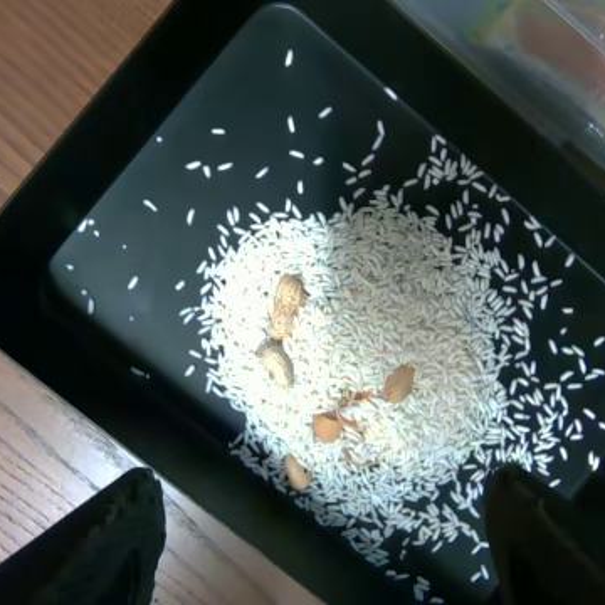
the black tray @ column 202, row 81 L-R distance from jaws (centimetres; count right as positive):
-5.0
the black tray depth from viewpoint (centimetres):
23.2
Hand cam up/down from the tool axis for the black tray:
up
